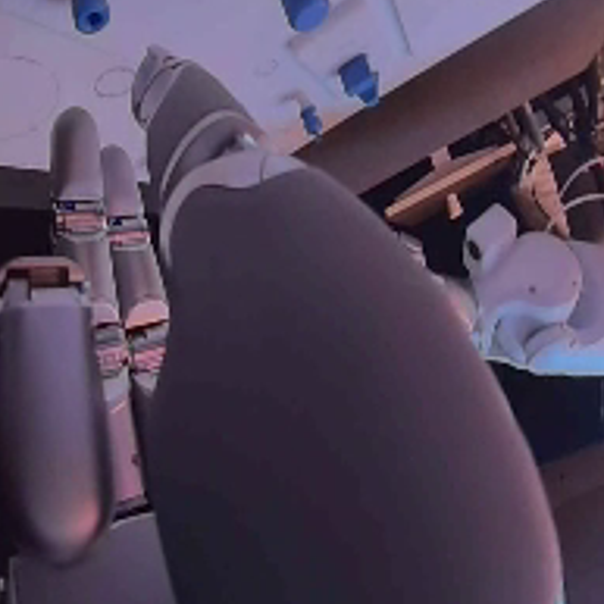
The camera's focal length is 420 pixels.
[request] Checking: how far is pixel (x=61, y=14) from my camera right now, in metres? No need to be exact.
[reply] 0.14 m
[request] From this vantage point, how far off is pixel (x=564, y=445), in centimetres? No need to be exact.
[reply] 287 cm
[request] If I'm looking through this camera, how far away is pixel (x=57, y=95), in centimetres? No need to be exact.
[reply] 19 cm
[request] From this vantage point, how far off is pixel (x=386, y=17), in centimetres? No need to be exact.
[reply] 25 cm
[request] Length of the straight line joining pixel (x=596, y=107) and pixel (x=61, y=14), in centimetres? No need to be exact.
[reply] 94 cm
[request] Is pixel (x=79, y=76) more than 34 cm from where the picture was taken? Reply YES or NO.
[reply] NO
